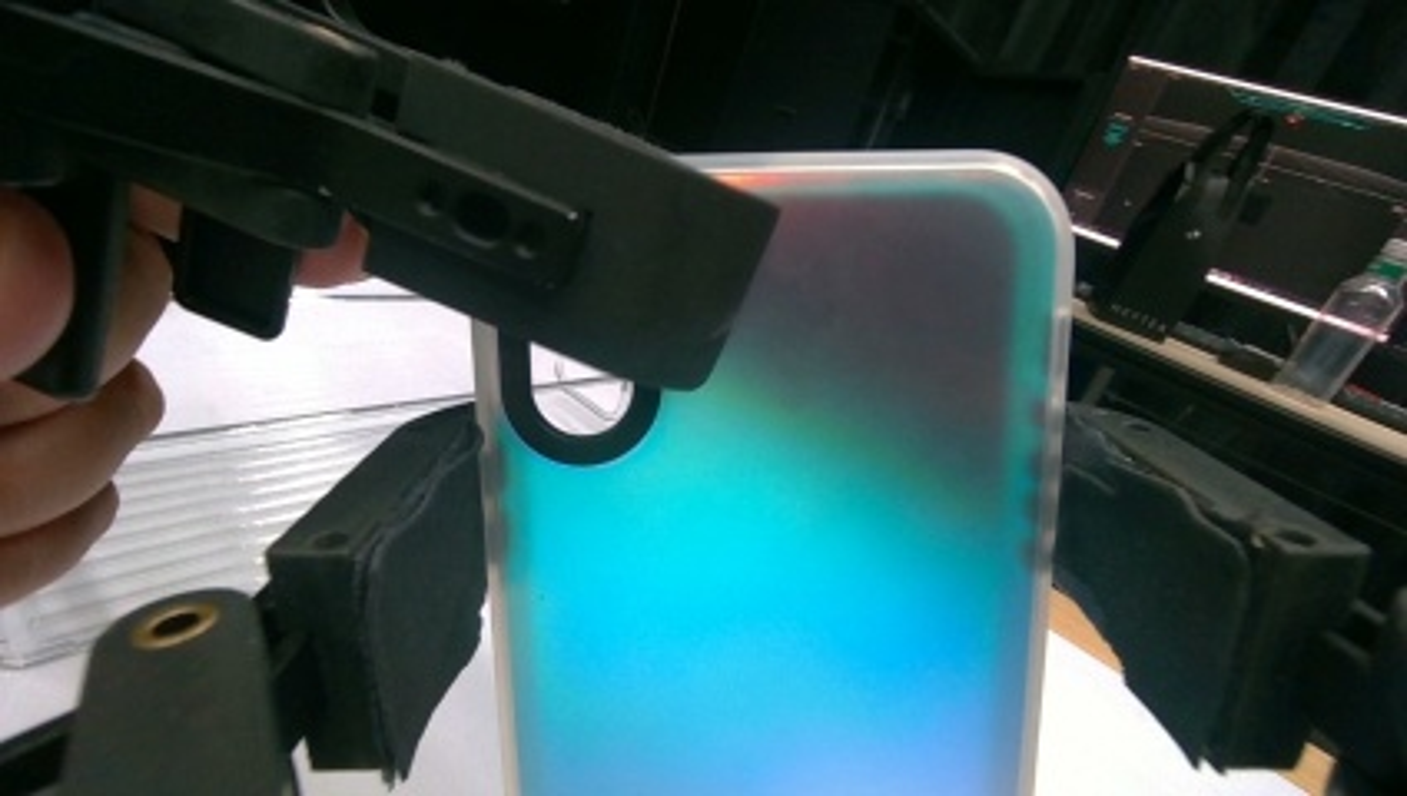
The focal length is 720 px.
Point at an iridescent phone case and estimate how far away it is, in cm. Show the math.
Pixel: (768, 552)
Edge pixels: (486, 474), (1053, 474)
Apparent span = 1053 - 486 = 567 px
Physical span ≈ 6.4 cm
Distance from the camera = focal length · physical span / apparent span = 720 · 6.4 / 567 = 8.1 cm
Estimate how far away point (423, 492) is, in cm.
6.8
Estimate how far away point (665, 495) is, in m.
0.081
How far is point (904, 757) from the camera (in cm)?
8.6
